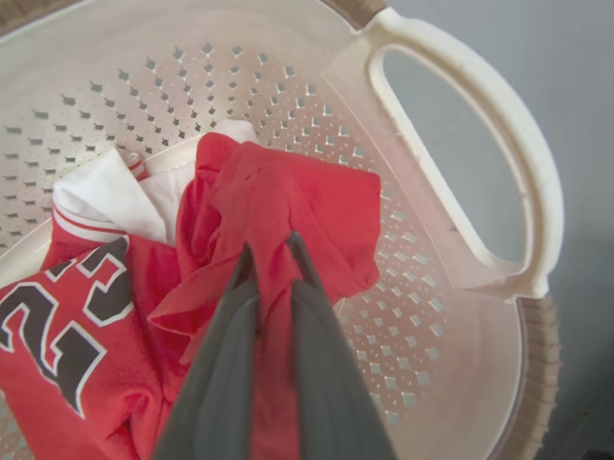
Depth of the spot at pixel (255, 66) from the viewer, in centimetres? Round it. 16 centimetres.
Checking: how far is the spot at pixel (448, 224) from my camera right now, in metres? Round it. 0.16 metres.
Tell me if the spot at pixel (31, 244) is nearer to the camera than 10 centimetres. No.
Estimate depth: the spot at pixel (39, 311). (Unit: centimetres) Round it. 14 centimetres.
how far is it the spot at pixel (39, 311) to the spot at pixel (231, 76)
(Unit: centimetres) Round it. 15 centimetres.
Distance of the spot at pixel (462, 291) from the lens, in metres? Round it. 0.17 metres.
